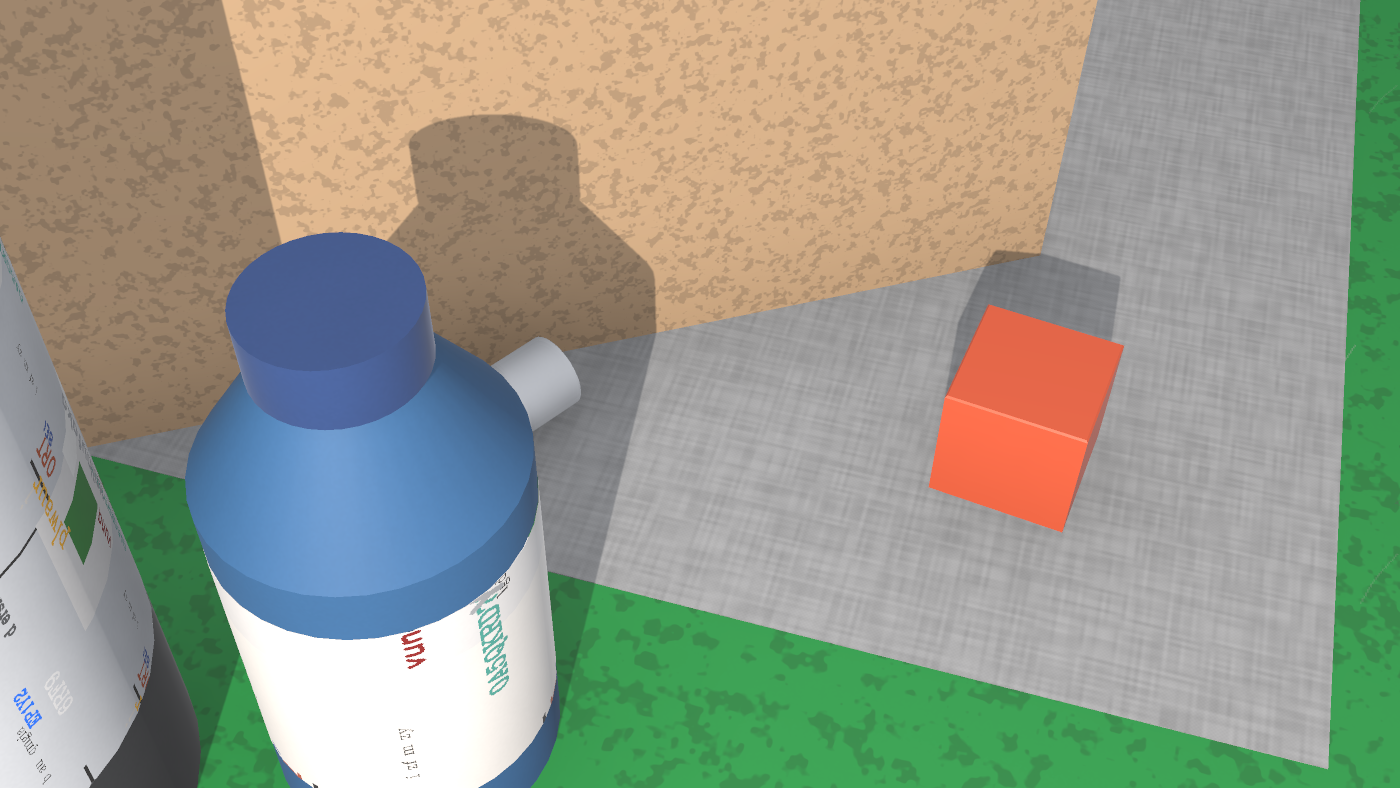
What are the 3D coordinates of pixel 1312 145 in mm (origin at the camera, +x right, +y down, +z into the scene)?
(174, -71, 462)

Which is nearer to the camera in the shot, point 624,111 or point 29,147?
point 29,147

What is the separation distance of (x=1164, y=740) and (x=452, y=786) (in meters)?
0.144

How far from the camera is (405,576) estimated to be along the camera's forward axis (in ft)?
0.834

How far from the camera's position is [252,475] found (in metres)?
0.252

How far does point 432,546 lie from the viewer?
0.255m

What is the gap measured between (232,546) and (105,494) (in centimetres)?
4.1

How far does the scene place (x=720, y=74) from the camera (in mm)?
356

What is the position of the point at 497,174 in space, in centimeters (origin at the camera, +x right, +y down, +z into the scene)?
(-4.5, -4.8, 35.8)

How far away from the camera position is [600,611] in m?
0.352

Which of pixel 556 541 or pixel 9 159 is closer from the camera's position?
pixel 9 159

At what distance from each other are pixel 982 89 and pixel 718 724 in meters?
0.160

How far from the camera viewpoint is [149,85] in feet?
1.041

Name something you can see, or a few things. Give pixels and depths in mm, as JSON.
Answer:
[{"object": "bottle", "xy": [376, 530], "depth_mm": 251}]

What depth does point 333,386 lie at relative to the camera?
23.8 cm

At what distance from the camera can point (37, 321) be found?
351 mm

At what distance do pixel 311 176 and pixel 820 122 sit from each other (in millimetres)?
115

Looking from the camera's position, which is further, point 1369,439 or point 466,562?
point 1369,439
